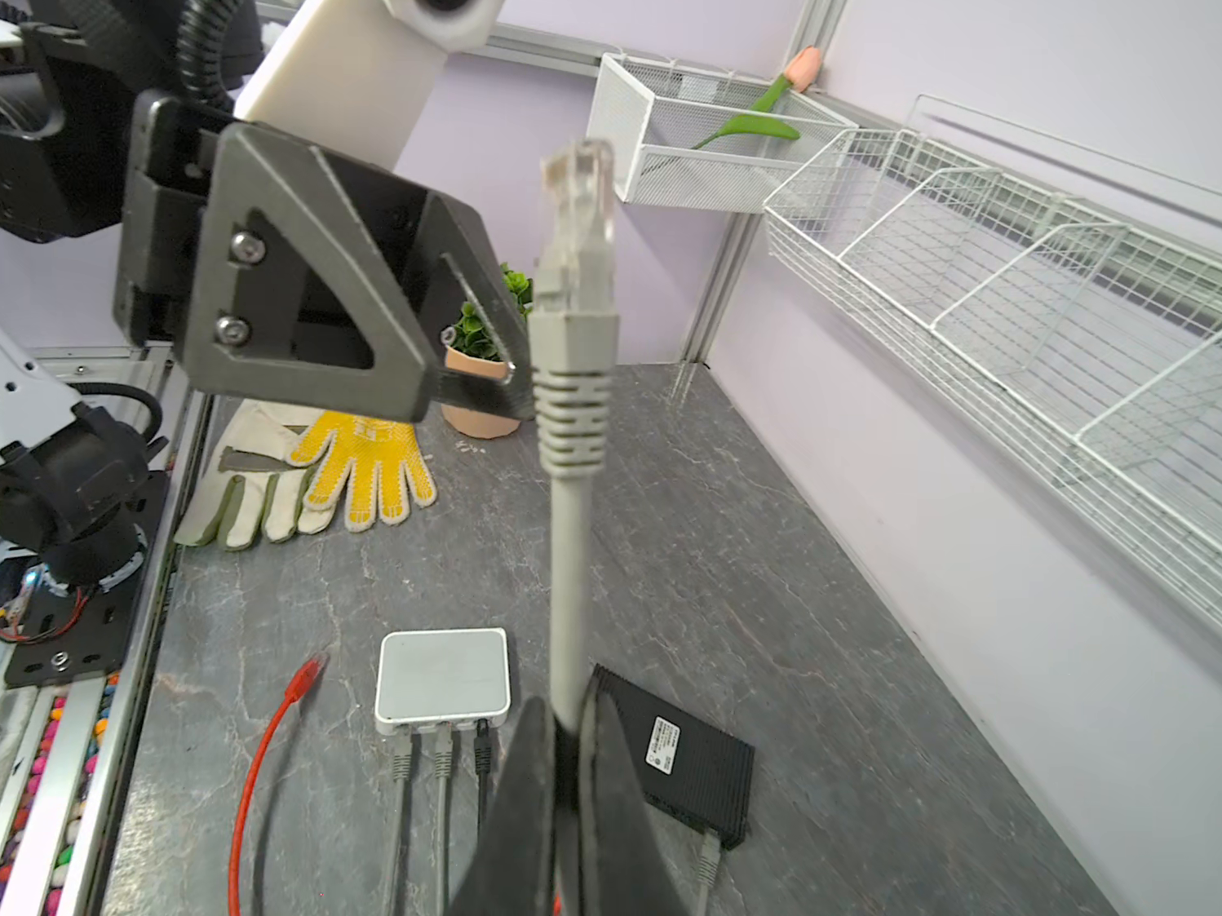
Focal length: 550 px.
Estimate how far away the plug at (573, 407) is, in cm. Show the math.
Physical size ≈ 8.2 cm
Endpoints: (573, 143), (573, 732)
Size in pixels = 732 − 143 = 589 px
Depth = focal length × physical size / size in pixels = 550 × 8.2 / 589 = 7.7 cm
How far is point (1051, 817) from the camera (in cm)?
48.2
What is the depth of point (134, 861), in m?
0.35
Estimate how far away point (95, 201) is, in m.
0.22
